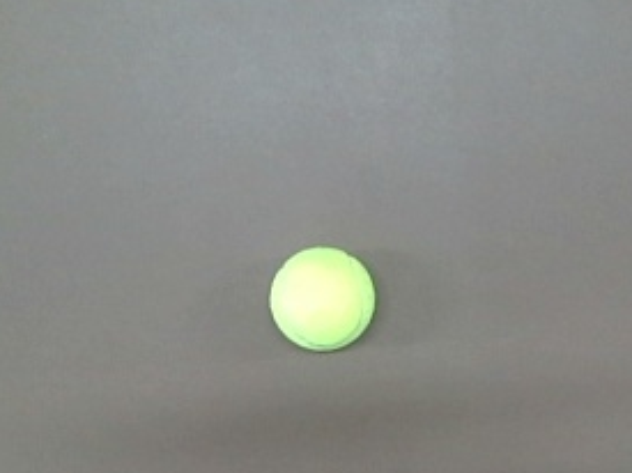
Looking at the tennis ball, how wide is it? In cm, please. Just the number.
6.6
Give me the range from the camera to the tennis ball. In cm, please. Just the number.
54.3
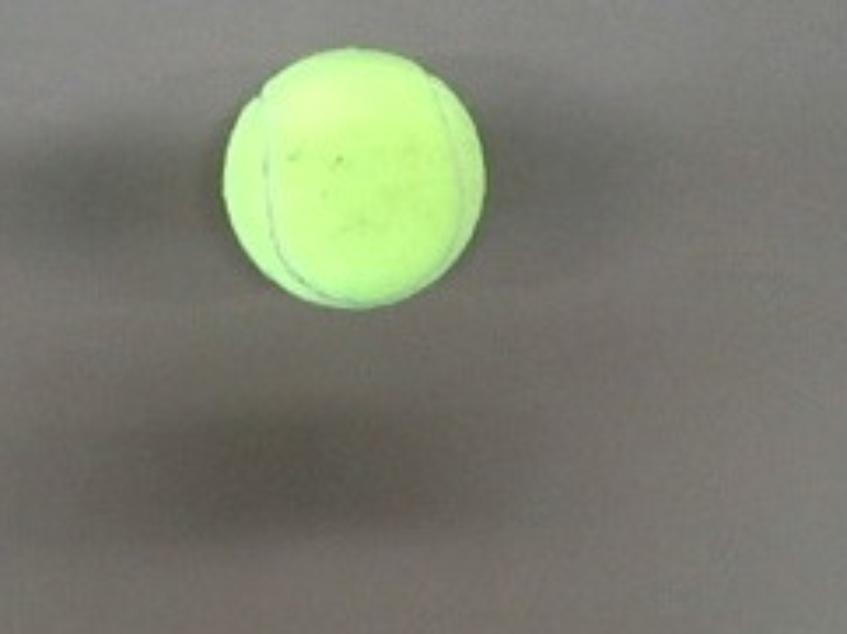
Give me the range from the camera to the tennis ball. In cm, please. Just the number.
31.9
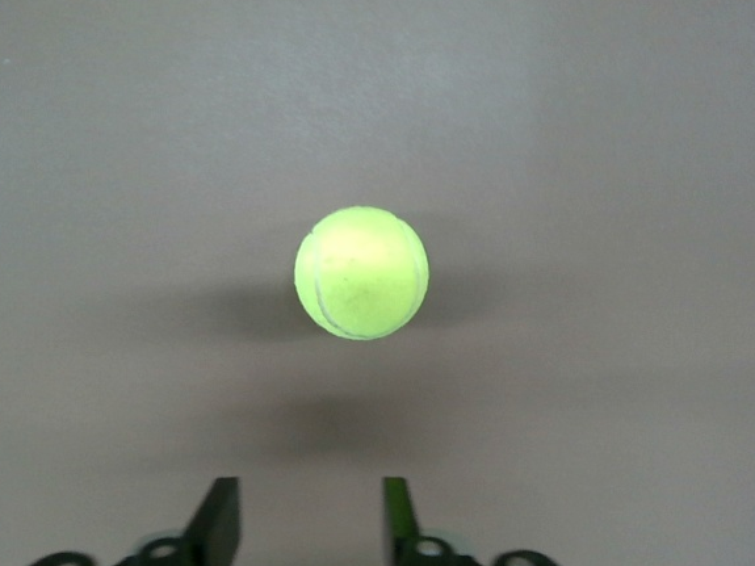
Give me the range from the camera to the tennis ball. In cm, please. Just the number.
22.5
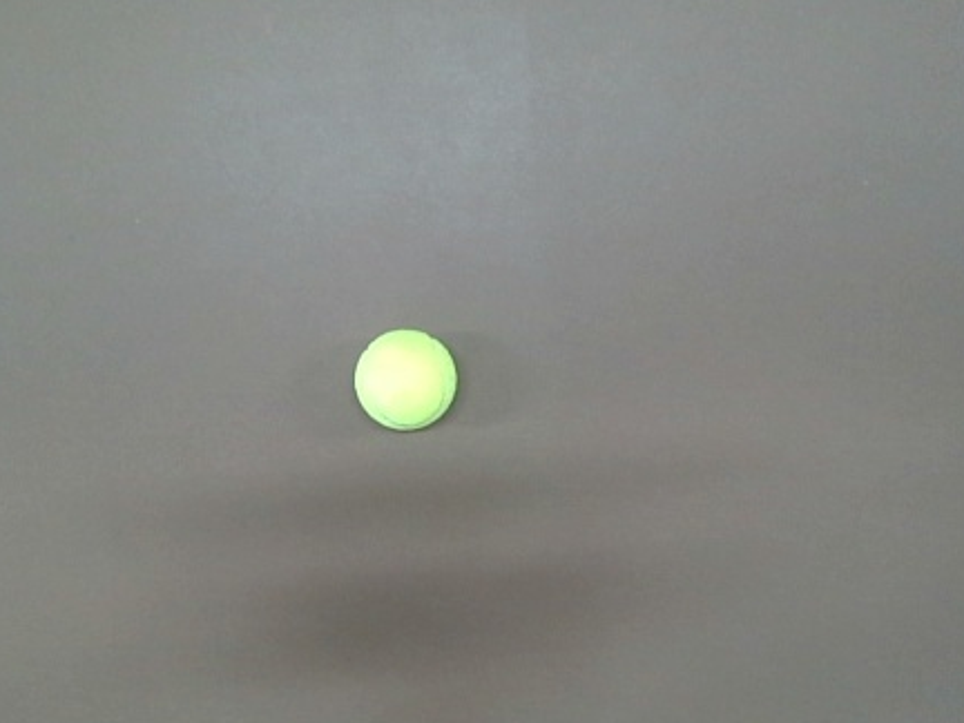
Give me the range from the camera to the tennis ball. In cm, please. Just the number.
54.3
